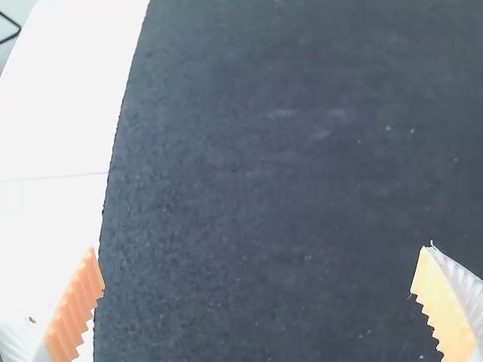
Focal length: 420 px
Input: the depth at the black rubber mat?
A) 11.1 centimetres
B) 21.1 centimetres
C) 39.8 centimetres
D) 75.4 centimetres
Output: C
